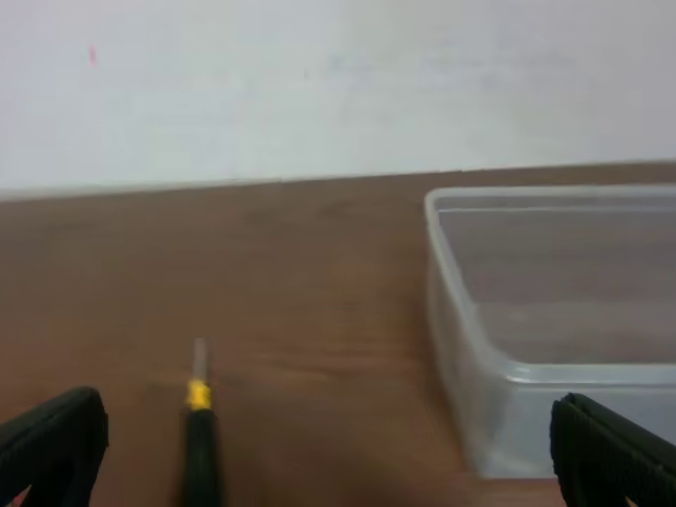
With respect to the gripper tips, the lateral displacement of the container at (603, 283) is 24 centimeters right.
The container lies ahead of the gripper tips, along the gripper axis, by 27 centimeters.
